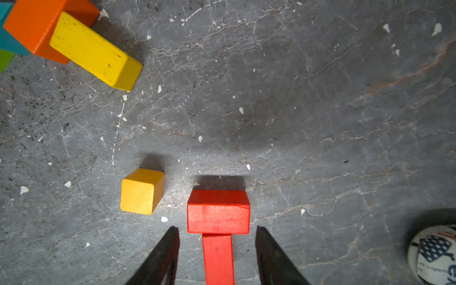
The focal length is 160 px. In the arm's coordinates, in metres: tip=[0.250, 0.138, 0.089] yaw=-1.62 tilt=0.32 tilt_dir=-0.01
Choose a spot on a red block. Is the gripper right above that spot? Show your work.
Red block: at (217, 209)
Where the gripper would land: (223, 181)
Offset right in the image ≈ -0.005 m
Offset up in the image ≈ -0.015 m
Image right, in the arm's axes = (cos(yaw), sin(yaw)) = (cos(-1.62), sin(-1.62)) = (-0.049, -0.999)
Image up, in the arm's axes = (-sin(yaw), cos(yaw)) = (0.999, -0.049)
Move = offset right × image right + offset up × image up = -0.005 × (-0.049, -0.999) + (-0.015) × (0.999, -0.049) = (-0.015, 0.006) m
Target = tip + move = (0.250, 0.138) + (-0.015, 0.006) = (0.235, 0.144) m
Distance to move = √((-0.015)² + 0.006²) = 0.016 m
Lined up (within 0.02 m)? 0.016 < 0.02, so yes
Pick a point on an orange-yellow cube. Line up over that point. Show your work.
Orange-yellow cube: at (141, 195)
Where the gripper would land: (223, 181)
Offset right in the image ≈ -0.074 m
Offset up in the image ≈ -0.002 m
Image right, in the arm's axes = (cos(yaw), sin(yaw)) = (cos(-1.62), sin(-1.62)) = (-0.049, -0.999)
Image up, in the arm's axes = (-sin(yaw), cos(yaw)) = (0.999, -0.049)
Move = offset right × image right + offset up × image up = -0.074 × (-0.049, -0.999) + (-0.002) × (0.999, -0.049) = (0.002, 0.074) m
Target = tip + move = (0.250, 0.138) + (0.002, 0.074) = (0.252, 0.212) m
Distance to move = √(0.002² + 0.074²) = 0.074 m
Lined up to begin with (within 0.02 m)? 0.074 ≥ 0.02, so no
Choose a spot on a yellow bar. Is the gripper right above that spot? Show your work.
Yellow bar: at (79, 44)
Where the gripper would land: (223, 181)
Offset right in the image ≈ -0.115 m
Offset up in the image ≈ 0.118 m
Image right, in the arm's axes = (cos(yaw), sin(yaw)) = (cos(-1.62), sin(-1.62)) = (-0.049, -0.999)
Image up, in the arm's axes = (-sin(yaw), cos(yaw)) = (0.999, -0.049)
Move = offset right × image right + offset up × image up = -0.115 × (-0.049, -0.999) + 0.118 × (0.999, -0.049) = (0.124, 0.109) m
Target = tip + move = (0.250, 0.138) + (0.124, 0.109) = (0.374, 0.247) m
Distance to move = √(0.124² + 0.109²) = 0.165 m
Lined up (within 0.02 m)? 0.165 ≥ 0.02, so no
